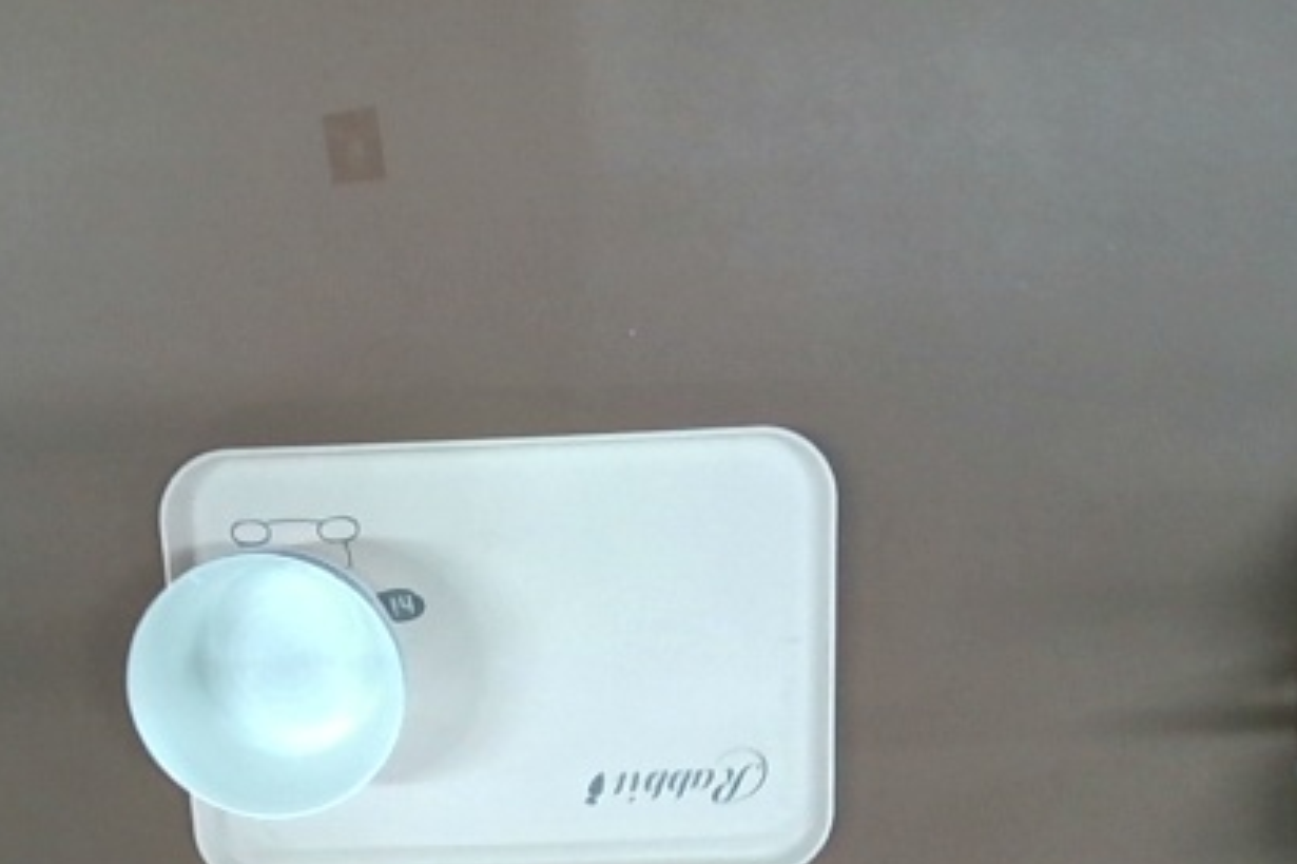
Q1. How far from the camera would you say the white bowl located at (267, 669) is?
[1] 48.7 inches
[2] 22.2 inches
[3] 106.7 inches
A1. 2

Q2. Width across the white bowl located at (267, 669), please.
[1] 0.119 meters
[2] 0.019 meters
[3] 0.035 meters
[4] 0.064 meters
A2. 1

